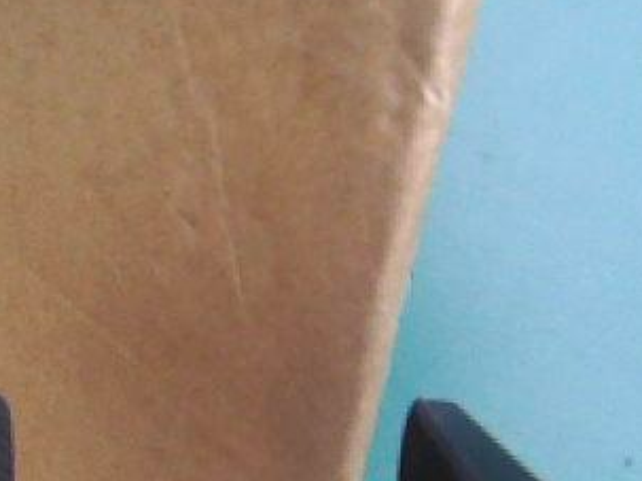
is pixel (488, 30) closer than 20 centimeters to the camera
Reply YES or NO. NO
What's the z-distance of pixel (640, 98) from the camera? 28.6 centimeters
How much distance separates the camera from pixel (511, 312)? 29.1 centimeters
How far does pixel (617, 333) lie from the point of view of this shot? 29.1 centimeters
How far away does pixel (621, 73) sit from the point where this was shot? 28.6 centimeters
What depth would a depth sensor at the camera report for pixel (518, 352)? 29.1 centimeters
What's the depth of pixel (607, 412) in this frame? 29.2 centimeters
